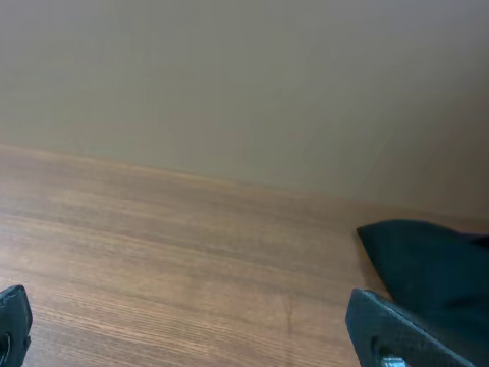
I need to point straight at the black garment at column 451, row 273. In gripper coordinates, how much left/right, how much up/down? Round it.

Right by 27 cm; down by 16 cm.

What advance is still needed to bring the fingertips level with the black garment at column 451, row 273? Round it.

~20 cm.

